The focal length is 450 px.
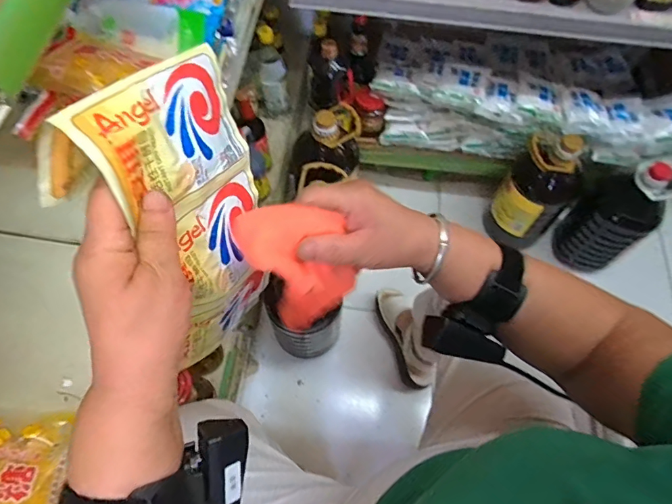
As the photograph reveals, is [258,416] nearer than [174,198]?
No

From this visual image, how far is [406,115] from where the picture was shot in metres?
1.06

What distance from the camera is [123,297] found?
0.756ft

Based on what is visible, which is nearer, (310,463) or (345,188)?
(345,188)

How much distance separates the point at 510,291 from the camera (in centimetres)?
36.3

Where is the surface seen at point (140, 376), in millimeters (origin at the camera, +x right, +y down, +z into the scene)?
(-102, 65, 236)

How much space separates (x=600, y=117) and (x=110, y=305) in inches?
42.15

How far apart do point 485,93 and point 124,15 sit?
71.3cm

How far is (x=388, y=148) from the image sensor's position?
110.4cm

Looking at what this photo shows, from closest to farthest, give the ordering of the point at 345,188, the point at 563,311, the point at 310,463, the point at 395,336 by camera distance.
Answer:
1. the point at 345,188
2. the point at 563,311
3. the point at 310,463
4. the point at 395,336

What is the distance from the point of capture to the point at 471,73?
39.16 inches

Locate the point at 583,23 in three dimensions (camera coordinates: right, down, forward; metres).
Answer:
(0.461, -0.425, 0.838)

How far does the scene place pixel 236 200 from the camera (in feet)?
1.08

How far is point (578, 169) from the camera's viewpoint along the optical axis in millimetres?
941

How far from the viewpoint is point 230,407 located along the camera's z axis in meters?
0.62

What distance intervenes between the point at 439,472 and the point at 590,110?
916 millimetres

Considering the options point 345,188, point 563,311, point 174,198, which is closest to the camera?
point 174,198

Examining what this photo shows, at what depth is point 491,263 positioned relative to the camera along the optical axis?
363 millimetres

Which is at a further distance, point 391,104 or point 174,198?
point 391,104

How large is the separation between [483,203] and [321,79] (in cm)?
53.9

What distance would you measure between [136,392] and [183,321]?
43mm

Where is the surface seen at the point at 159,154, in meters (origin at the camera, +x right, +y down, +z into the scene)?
(-0.102, -0.057, 0.261)

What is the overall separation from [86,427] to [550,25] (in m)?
0.98
